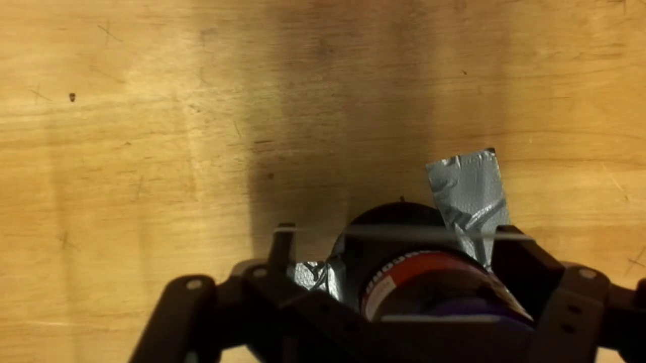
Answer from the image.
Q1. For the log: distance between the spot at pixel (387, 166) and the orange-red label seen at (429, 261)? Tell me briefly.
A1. Looks like 9.5 centimeters.

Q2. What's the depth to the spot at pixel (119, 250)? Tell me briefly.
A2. About 26.7 centimeters from the camera.

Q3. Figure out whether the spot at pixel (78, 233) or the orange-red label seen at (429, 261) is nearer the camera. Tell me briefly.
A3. the orange-red label seen at (429, 261)

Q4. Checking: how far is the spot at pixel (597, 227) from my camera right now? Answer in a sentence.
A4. I'd estimate 26.6 centimeters.

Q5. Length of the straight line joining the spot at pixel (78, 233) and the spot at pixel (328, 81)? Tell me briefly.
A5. Around 20.8 centimeters.

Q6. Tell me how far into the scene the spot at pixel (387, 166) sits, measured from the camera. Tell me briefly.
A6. Maybe 26.1 centimeters.

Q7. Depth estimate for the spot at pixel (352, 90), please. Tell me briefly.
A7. Maybe 25.5 centimeters.

